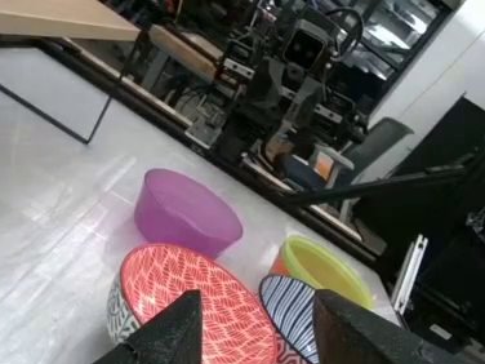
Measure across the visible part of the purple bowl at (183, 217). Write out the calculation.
Actual span ≈ 11.8 cm
Edge pixels: (138, 199), (241, 230)
Apparent span = √((241 − 138)² + (230 − 199)²) = 108 px
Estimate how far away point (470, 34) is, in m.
4.33
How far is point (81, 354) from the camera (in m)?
0.27
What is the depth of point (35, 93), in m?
0.56
